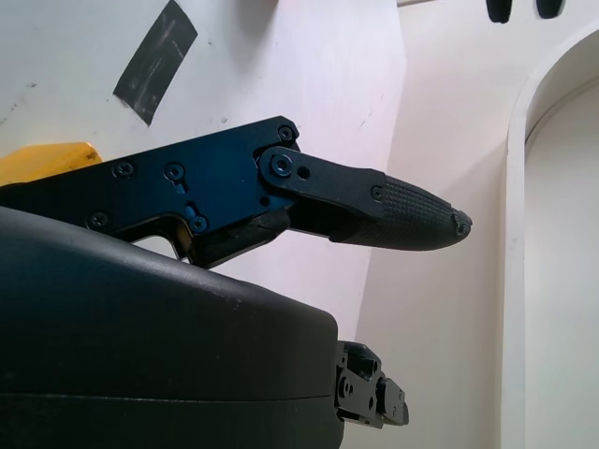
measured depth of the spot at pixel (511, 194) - 29.7 in.
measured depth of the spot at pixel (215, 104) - 11.2 in.
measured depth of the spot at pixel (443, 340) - 30.2 in.
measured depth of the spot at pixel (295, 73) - 15.8 in.
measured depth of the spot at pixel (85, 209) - 2.9 in.
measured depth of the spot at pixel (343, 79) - 20.8 in.
